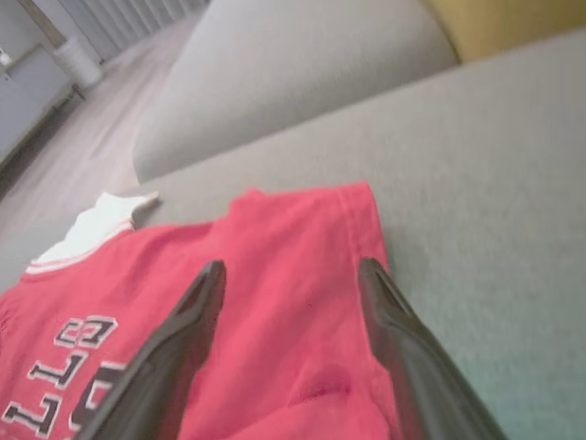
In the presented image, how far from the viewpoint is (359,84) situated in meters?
0.470

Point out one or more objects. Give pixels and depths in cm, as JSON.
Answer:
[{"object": "grey armrest", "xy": [292, 64], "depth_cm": 50.8}, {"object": "garment", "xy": [292, 229], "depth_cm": 17.4}]

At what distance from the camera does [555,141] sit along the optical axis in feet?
0.646

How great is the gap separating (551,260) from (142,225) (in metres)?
0.326

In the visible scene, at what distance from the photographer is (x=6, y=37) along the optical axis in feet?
8.586

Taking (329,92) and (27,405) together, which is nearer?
(27,405)

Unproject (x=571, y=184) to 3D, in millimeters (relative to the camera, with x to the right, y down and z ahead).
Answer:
(147, -19, 174)

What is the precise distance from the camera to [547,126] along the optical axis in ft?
0.681

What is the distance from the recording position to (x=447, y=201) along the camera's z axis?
0.196 meters

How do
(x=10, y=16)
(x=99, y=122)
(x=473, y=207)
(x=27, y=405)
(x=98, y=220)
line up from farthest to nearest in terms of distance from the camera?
(x=10, y=16) > (x=99, y=122) > (x=98, y=220) > (x=27, y=405) > (x=473, y=207)

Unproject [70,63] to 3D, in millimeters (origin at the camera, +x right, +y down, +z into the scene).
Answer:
(-1963, -1388, 2893)

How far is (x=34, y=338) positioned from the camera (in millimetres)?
265

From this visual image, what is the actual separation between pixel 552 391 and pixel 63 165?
233.2cm

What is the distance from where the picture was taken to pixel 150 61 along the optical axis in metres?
2.702

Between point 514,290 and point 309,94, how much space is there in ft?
1.330

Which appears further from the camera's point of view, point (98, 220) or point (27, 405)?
point (98, 220)

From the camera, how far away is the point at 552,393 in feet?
0.395

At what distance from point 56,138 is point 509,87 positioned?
288.9 cm
